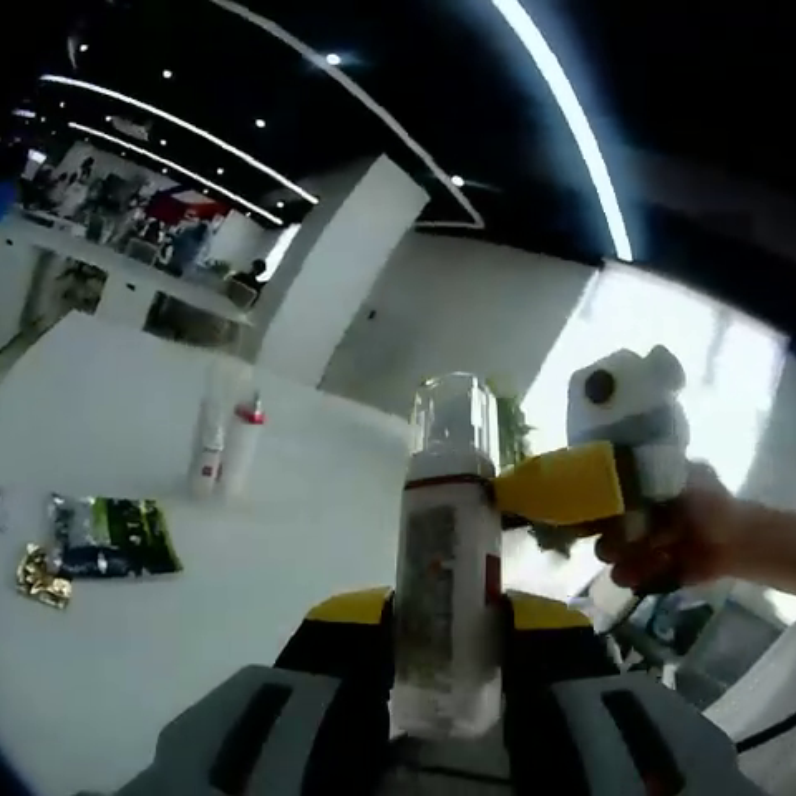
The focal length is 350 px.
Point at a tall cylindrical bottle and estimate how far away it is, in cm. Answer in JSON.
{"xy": [446, 596], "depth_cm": 8.9}
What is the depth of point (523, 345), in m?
2.747
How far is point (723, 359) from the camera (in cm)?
195.8
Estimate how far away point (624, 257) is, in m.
2.129
